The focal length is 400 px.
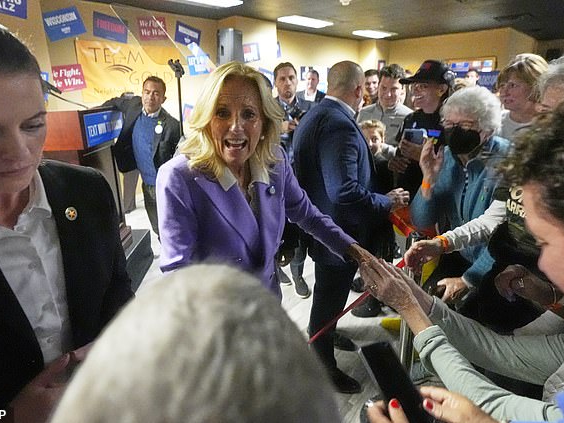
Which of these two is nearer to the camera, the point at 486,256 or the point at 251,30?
the point at 486,256

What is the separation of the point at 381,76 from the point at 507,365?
3.46 meters

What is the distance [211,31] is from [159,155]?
4431 mm

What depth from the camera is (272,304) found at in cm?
29

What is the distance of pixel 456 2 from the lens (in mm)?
6249

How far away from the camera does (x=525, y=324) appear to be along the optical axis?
5.10 ft

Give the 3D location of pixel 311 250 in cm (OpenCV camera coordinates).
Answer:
(17, 23, 234)

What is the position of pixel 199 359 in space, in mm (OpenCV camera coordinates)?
(-48, 87, 237)

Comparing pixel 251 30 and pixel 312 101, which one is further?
pixel 251 30

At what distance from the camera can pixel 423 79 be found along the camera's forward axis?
9.25ft

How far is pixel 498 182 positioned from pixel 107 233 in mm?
1509

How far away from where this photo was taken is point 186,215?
4.45 feet

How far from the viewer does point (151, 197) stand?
13.3 ft

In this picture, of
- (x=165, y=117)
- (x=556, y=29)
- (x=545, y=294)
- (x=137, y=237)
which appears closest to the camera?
(x=545, y=294)

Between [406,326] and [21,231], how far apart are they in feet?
5.69

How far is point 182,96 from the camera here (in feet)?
23.7

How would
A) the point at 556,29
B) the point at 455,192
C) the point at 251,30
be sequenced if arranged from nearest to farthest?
the point at 455,192, the point at 251,30, the point at 556,29

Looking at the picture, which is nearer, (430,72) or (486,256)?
(486,256)

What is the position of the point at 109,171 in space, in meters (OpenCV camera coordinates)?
(-1.10, -0.26, 2.59)

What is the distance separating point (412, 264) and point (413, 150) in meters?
0.94

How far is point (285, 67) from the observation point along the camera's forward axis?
461cm

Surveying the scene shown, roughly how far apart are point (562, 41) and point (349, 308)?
511 inches

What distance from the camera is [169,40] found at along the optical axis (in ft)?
22.4
